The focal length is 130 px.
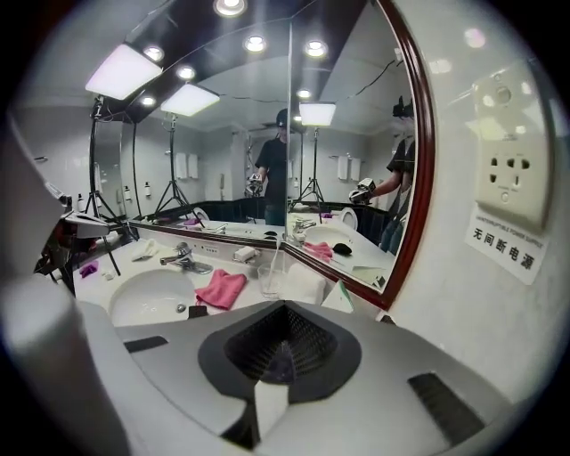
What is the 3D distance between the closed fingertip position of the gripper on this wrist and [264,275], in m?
0.433

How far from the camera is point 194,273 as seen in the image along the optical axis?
19.43 inches

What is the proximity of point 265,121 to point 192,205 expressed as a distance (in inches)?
68.87

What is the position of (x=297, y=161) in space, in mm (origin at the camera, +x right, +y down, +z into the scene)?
(163, -1124, 2031)

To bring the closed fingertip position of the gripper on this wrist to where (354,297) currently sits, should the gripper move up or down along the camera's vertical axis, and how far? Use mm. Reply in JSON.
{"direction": "down", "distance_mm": 116}

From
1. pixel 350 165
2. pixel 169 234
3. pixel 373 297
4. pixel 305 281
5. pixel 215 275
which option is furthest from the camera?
pixel 350 165

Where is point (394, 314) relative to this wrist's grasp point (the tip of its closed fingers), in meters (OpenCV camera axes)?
(0.236, 0.126, 0.107)

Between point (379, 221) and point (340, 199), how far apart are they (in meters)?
0.729

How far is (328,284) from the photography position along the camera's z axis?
0.352 metres

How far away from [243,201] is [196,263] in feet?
6.579

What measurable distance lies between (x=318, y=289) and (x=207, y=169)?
2.429 metres

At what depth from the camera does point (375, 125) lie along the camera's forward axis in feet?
4.910

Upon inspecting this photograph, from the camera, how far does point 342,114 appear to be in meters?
1.467

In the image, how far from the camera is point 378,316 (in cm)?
25.0

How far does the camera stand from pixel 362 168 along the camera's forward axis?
1959 millimetres

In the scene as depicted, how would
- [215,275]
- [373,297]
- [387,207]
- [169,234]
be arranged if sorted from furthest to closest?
[387,207]
[169,234]
[215,275]
[373,297]

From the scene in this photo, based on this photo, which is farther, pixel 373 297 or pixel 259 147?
pixel 259 147

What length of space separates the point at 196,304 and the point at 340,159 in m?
2.404

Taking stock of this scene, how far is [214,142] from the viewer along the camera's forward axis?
1785mm

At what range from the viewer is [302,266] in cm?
41.4

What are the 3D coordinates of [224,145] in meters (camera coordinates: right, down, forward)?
(-0.976, -1.344, 1.797)

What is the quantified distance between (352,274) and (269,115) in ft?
7.406

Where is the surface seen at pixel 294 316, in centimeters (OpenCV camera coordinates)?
(0.5, 6.3, 8.8)

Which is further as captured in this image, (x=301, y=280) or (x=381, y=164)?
(x=381, y=164)

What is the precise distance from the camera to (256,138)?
2.132m

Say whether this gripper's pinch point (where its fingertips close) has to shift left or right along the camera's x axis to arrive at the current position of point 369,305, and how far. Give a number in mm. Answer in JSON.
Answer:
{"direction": "right", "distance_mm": 204}

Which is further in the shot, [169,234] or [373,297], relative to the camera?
[169,234]
